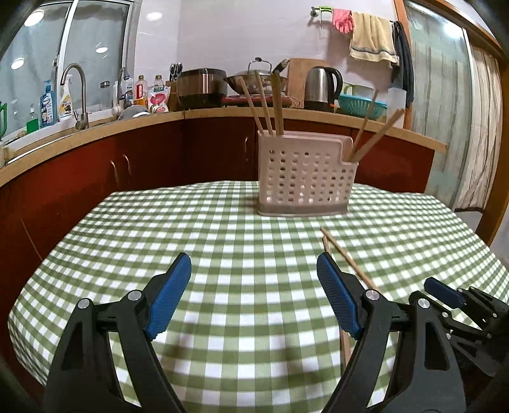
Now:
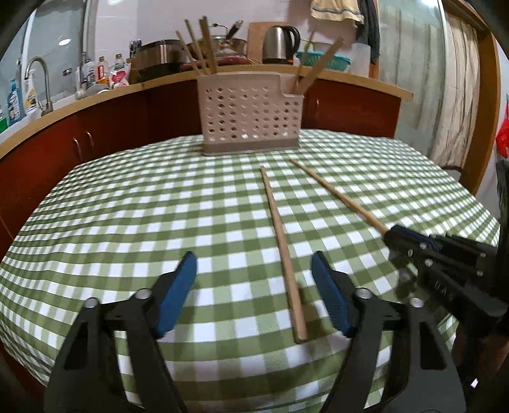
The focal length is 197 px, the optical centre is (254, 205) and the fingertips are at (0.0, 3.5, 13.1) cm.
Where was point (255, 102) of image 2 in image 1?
[316, 169]
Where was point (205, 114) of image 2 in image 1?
[266, 175]
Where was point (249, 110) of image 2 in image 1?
[308, 176]
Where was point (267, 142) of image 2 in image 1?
[320, 207]
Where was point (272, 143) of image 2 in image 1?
[324, 208]
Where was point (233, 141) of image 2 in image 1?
[289, 204]
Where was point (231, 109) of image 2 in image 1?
[292, 173]
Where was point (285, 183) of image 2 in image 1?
[339, 257]
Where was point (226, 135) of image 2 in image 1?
[283, 198]
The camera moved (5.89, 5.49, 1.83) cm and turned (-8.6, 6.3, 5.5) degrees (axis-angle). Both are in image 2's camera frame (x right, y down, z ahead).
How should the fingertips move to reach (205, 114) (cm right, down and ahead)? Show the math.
In image 1: (266, 175)
Lens distortion: too large to triangulate
Depth ≈ 29.8 cm
Right of the camera ≈ -8.2 cm
Down from the camera ≈ -15.2 cm
Offset = (right, down, depth) − fingertips = (-8.2, -15.2, 29.8) − (0.0, 3.5, 13.1) = (-8.2, -18.7, 16.7) cm
Between the fingers? no
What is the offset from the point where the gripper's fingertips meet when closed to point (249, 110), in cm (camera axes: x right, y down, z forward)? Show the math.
In image 1: (308, 176)
Lens distortion: too large to triangulate
Depth ≈ 30.3 cm
Right of the camera ≈ -1.0 cm
Down from the camera ≈ -15.9 cm
Offset = (right, down, depth) − fingertips = (-1.0, -15.9, 30.3) − (0.0, 3.5, 13.1) = (-1.0, -19.4, 17.2) cm
Between the fingers? no
